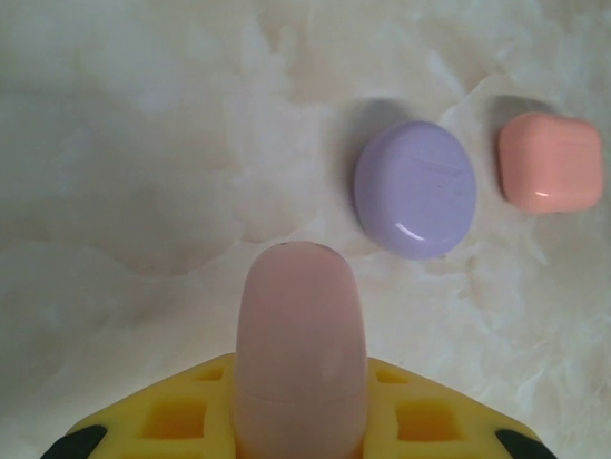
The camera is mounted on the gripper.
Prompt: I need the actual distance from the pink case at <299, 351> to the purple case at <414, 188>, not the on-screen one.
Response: The 3D distance between the pink case at <299, 351> and the purple case at <414, 188> comes to 3.8in.

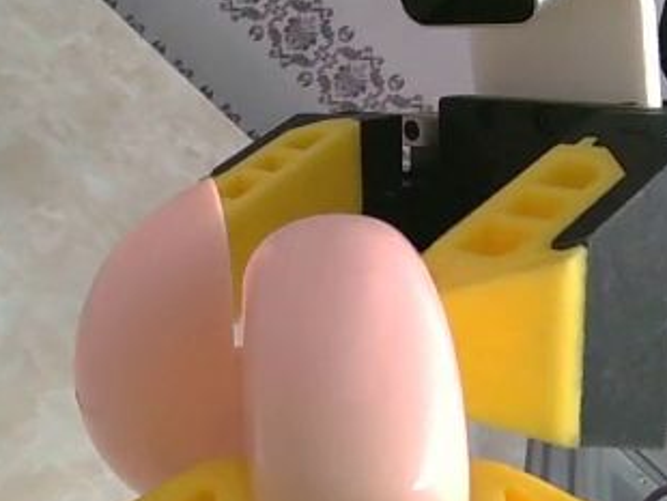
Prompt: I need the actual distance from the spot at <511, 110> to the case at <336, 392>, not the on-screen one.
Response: The 3D distance between the spot at <511, 110> and the case at <336, 392> comes to 5.4in.

